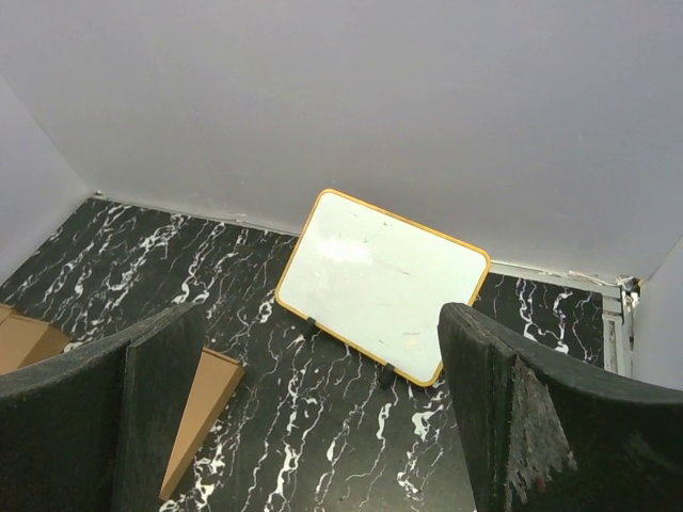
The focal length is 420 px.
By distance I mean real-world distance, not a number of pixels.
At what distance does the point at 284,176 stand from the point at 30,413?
0.73 m

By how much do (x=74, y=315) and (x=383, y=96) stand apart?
2.211 feet

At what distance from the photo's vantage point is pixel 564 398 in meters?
0.07

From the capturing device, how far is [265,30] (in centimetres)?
57.6

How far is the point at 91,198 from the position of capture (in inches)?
39.03

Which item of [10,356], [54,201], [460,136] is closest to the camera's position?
[460,136]

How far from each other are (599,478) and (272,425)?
59.4cm

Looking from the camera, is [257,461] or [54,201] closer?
[257,461]

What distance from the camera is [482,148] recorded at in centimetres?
60.7

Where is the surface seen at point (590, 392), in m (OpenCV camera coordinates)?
(0.038, 0.020, 0.064)

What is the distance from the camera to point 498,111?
55.8cm

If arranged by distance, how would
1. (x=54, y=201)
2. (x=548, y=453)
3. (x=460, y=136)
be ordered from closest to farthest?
(x=548, y=453) < (x=460, y=136) < (x=54, y=201)

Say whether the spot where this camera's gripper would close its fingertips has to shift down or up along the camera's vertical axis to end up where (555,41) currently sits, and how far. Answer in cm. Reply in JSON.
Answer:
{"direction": "up", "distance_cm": 26.7}

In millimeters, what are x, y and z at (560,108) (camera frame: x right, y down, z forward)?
(278, -193, 528)

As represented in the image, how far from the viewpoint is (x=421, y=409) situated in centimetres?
59.7

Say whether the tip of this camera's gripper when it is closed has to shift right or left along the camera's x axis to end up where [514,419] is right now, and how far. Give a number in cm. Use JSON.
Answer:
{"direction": "right", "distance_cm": 4.7}

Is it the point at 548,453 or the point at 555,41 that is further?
the point at 555,41

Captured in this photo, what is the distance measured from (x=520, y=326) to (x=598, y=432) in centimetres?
65.0

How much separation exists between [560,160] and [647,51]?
0.16 m

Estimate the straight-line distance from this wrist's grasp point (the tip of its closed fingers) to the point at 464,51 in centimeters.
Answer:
48.6

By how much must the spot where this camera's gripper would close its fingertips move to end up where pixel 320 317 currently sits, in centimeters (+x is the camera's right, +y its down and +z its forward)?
(-2.6, 7.5, 52.3)

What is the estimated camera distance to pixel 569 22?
1.499ft

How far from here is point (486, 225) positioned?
714mm

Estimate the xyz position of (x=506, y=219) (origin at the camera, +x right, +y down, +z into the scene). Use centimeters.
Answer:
(27.0, -6.7, 68.8)

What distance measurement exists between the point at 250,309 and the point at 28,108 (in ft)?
2.11

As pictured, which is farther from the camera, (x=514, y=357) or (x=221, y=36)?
(x=221, y=36)

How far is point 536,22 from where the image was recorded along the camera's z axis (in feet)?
1.53
